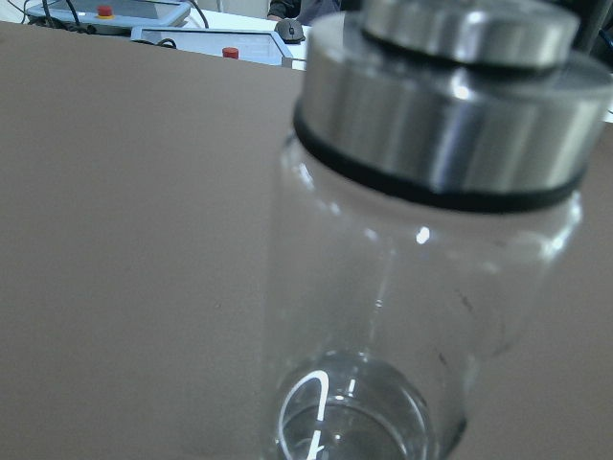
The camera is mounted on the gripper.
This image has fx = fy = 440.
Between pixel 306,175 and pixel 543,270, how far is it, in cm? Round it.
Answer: Approx. 18 centimetres.
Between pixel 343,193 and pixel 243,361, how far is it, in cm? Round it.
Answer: Approx. 13 centimetres.
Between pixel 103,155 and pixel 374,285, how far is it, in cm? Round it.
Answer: Approx. 24 centimetres.
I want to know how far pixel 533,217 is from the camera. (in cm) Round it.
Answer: Approx. 34 centimetres.
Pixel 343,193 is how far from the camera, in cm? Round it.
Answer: Approx. 29 centimetres.
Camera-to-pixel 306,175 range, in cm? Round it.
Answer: Approx. 34 centimetres.
